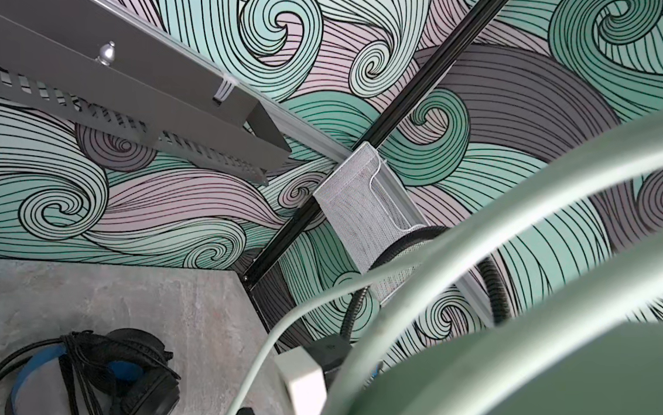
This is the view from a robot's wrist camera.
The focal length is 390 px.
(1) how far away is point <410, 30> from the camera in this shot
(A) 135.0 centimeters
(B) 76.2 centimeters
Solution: (B) 76.2 centimeters
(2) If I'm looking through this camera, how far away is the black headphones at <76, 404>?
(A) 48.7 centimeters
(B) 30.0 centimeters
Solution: (A) 48.7 centimeters
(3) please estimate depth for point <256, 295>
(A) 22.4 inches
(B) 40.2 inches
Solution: (B) 40.2 inches
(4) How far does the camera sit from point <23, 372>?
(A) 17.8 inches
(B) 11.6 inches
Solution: (A) 17.8 inches
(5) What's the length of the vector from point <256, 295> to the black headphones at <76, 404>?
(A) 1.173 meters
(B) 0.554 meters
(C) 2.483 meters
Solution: (B) 0.554 meters
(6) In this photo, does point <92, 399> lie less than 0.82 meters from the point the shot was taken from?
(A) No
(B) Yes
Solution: (B) Yes
